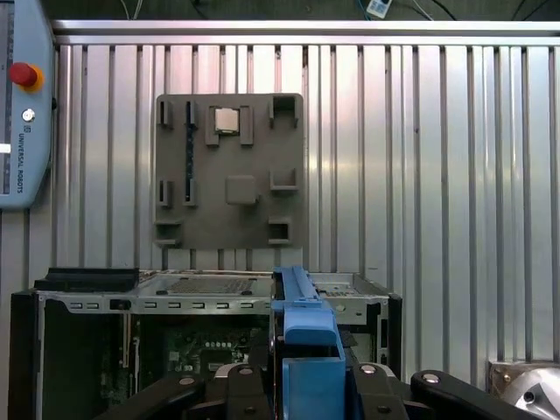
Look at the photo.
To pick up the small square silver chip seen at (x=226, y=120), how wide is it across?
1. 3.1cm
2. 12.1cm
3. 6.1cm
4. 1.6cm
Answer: 1
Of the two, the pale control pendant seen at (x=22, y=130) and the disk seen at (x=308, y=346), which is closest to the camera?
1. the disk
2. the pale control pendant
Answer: 1
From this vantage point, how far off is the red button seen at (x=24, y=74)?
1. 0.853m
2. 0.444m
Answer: 2
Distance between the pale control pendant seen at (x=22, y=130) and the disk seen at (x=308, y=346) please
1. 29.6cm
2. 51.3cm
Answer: 2
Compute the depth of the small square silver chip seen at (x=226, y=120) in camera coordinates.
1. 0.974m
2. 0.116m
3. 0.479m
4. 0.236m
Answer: 3
